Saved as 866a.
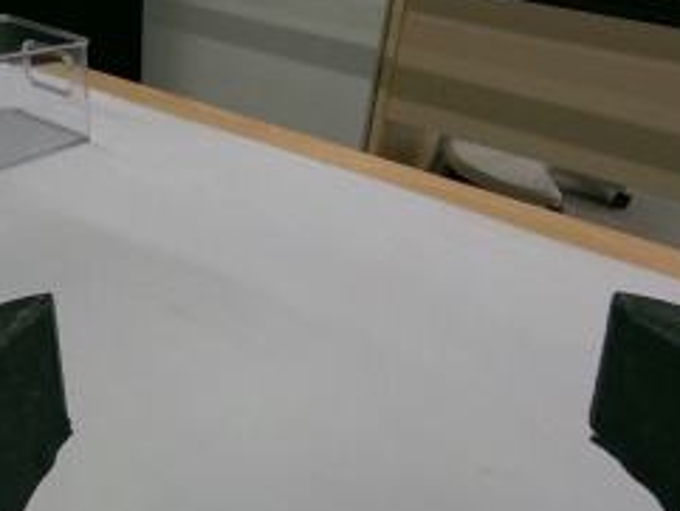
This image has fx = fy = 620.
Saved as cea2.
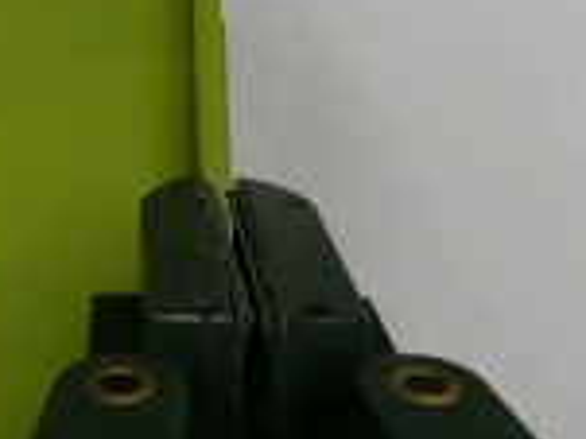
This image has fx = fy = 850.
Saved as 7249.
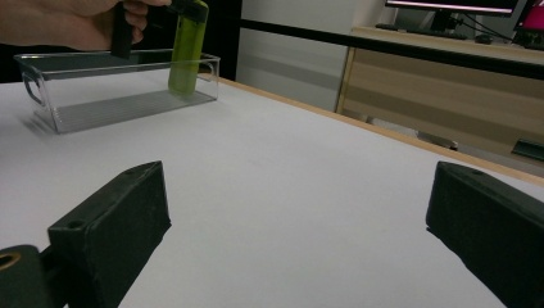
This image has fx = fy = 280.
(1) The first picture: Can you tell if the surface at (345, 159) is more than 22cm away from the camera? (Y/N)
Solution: Y
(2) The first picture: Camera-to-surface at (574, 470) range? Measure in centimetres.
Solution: It's roughly 24.6cm from the lens.
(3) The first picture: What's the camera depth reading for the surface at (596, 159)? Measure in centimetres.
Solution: Roughly 143.4cm.
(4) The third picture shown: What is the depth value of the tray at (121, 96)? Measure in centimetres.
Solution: The tray at (121, 96) sits about 36.9cm away.
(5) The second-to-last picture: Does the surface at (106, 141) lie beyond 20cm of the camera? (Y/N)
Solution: N
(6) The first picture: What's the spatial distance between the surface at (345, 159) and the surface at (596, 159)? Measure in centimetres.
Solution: My estimate is 105.6cm.
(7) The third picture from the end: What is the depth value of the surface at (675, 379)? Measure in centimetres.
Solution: The surface at (675, 379) sits about 8.5cm away.
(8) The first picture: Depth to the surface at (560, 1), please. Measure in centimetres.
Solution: 102.8cm or so.
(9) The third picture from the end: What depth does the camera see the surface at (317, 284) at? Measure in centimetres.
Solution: Maybe 33.4cm.
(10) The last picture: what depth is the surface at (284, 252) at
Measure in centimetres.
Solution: The camera is 20.9cm from the surface at (284, 252).
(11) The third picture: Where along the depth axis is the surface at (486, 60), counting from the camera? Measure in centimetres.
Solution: 89.0cm from the camera.
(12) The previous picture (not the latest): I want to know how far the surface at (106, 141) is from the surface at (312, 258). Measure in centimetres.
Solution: Roughly 3.3cm.
